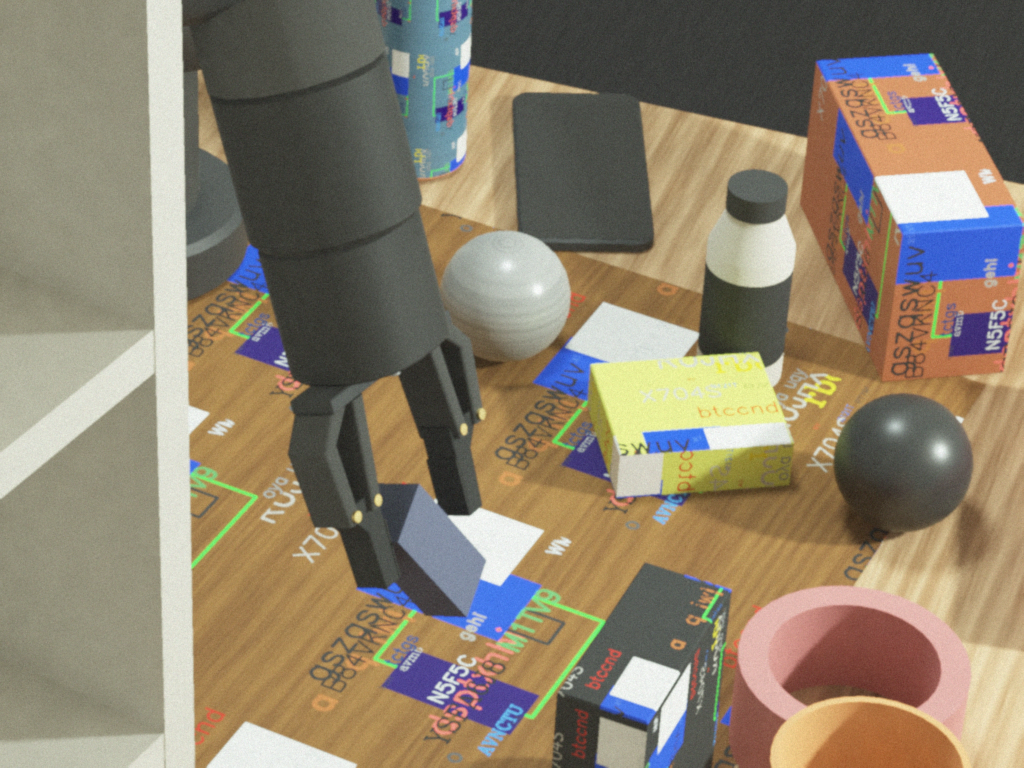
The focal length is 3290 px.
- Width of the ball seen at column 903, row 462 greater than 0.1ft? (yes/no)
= Yes.
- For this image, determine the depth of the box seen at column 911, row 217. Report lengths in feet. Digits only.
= 5.4
